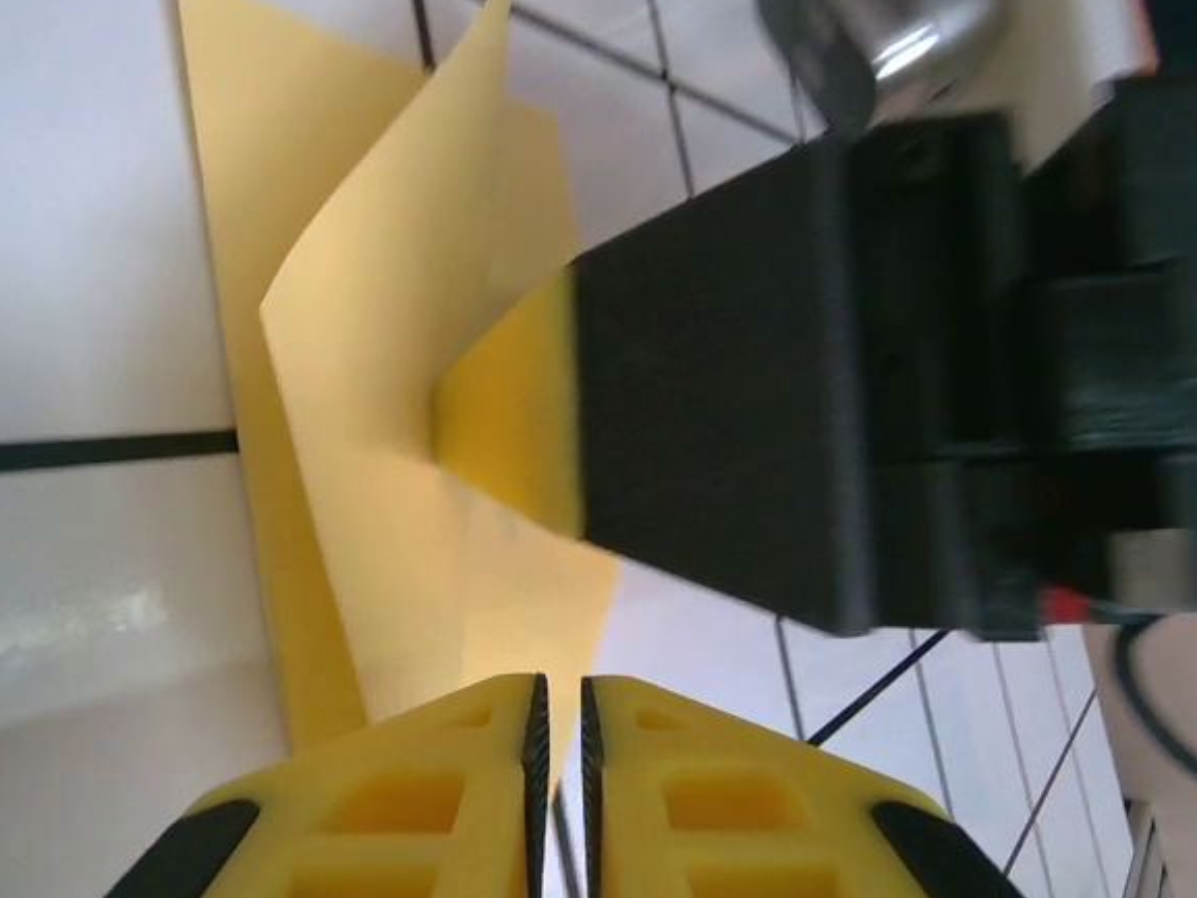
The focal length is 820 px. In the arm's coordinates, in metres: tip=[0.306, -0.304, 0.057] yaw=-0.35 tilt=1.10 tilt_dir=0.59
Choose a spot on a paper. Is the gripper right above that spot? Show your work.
Paper: at (395, 326)
Going straight down, the gripper lands at: (319, 708)
Gap right in the picture ≈ 0.006 m
Gap up in the picture ≈ 0.065 m
Picture right, in the arm's axes = (cos(yaw), sin(yaw)) = (cos(-0.35), sin(-0.35)) = (0.939, -0.343)
Picture up, in the arm's axes = (-sin(yaw), cos(yaw)) = (0.343, 0.939)
Move = gap right × picture right + gap up × picture up = 0.006 × (0.939, -0.343) + 0.065 × (0.343, 0.939) = (0.028, 0.059) m
Target = tip + move = (0.306, -0.304) + (0.028, 0.059) = (0.334, -0.245) m
Length of the move = √(0.028² + 0.059²) = 0.065 m
Lined up (within 0.02 m)? 0.065 ≥ 0.02, so no
